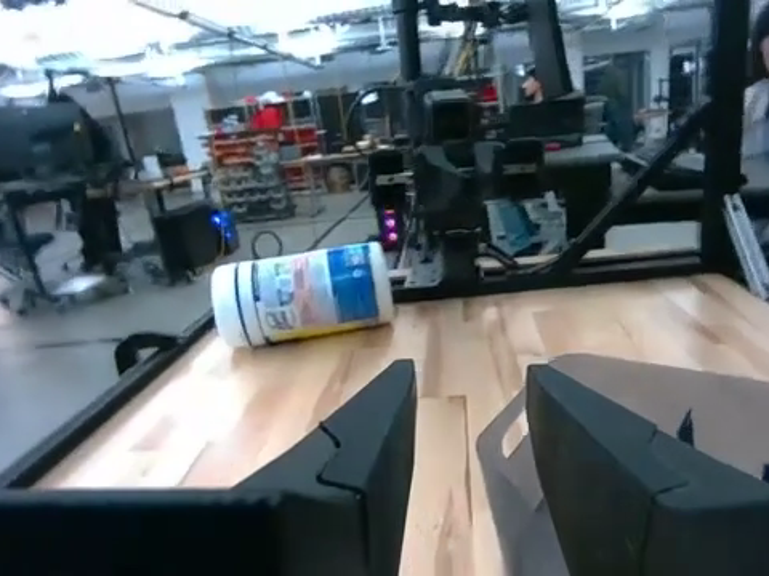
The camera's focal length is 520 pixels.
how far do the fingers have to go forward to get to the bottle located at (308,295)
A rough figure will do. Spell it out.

Three hundred forty-eight millimetres.

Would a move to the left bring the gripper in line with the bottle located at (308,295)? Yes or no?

Yes.

